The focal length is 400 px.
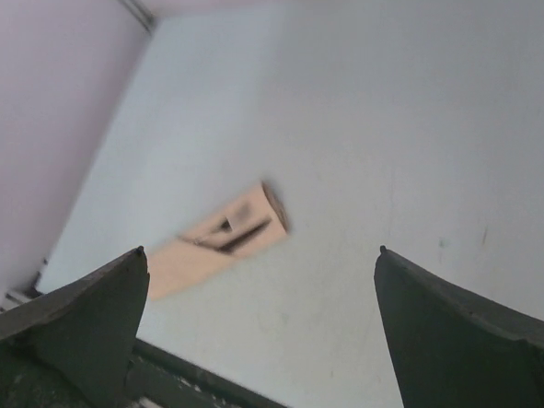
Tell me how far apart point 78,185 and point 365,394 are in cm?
79.1

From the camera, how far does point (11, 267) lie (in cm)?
83.7

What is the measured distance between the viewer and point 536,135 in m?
0.49

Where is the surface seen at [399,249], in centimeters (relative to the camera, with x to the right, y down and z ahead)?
(16.3, 5.8, 51.1)

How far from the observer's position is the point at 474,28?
57.4cm

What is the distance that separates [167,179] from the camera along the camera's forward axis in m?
0.74

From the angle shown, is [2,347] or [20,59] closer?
[2,347]

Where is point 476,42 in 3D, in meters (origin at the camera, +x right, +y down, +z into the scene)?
(0.289, -0.228, 0.565)

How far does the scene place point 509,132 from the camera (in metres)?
0.50

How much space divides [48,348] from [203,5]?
93.9 cm

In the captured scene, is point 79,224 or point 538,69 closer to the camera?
point 538,69

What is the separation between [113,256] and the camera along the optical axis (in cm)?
72.8

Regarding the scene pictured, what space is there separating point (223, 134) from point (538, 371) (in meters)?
0.69

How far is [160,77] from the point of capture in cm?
85.7

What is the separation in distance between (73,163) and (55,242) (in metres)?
0.19

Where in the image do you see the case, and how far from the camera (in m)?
[216,241], 0.628 m

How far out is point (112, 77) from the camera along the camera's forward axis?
3.186ft

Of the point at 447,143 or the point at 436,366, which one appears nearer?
the point at 436,366
